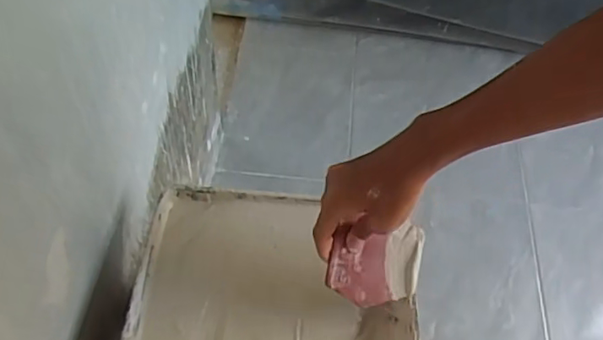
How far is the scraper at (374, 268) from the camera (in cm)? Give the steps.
Endpoints: (327, 262), (421, 262)
Real size ≈ 8.9 cm
Size in pixels = 421 − 327 = 94 px
Focal length ≈ 560 px
Depth = focal length × real size / size in pixels = 560 × 8.9 / 94 = 53.0 cm
